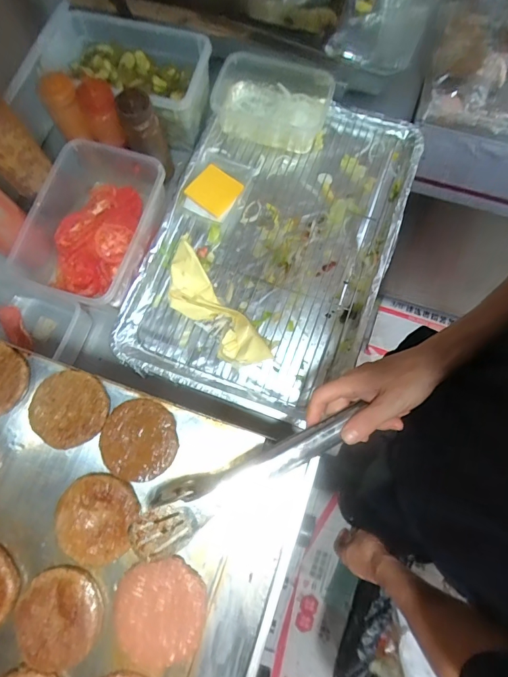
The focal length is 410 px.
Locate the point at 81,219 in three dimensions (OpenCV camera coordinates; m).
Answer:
(-0.287, -0.198, 0.676)

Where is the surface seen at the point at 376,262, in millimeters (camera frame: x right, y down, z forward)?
(208, -129, 687)

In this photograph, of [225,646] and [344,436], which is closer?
[344,436]

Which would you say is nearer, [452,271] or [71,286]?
[71,286]

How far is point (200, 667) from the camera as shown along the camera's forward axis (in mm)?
439

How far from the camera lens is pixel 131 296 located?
0.679 meters

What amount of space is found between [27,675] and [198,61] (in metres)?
0.863

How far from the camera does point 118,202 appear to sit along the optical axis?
70.0 cm

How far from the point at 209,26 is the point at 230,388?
633 mm

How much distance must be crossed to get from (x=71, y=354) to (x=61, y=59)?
480 millimetres

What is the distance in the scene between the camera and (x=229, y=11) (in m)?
0.670

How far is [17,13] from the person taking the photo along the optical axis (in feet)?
2.384

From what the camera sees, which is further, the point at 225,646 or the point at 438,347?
the point at 225,646

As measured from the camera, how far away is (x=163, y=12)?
28.60 inches

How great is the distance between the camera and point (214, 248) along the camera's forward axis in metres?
0.708

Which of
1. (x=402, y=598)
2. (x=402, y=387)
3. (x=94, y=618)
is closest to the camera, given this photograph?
(x=402, y=387)

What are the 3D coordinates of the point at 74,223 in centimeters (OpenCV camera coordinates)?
(-29.6, -19.0, 66.9)

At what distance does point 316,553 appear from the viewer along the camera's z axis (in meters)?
1.247

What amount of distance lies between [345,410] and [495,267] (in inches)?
37.81

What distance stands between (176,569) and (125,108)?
0.620m

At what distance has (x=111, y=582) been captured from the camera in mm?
462

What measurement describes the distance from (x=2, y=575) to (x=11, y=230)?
46.8 centimetres

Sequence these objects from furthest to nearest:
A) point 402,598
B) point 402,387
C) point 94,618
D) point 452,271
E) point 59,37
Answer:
point 452,271
point 59,37
point 402,598
point 94,618
point 402,387
